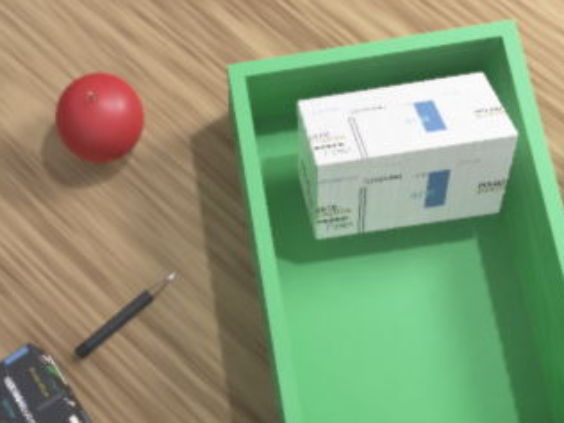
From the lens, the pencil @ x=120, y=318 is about 23 inches away.
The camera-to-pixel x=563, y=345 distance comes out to 22 inches.
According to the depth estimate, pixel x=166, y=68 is 26 inches from the camera.
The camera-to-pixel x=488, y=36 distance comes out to 23 inches.
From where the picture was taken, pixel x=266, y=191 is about 25 inches away.
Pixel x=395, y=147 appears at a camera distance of 21 inches.
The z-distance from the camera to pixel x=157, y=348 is 23 inches.
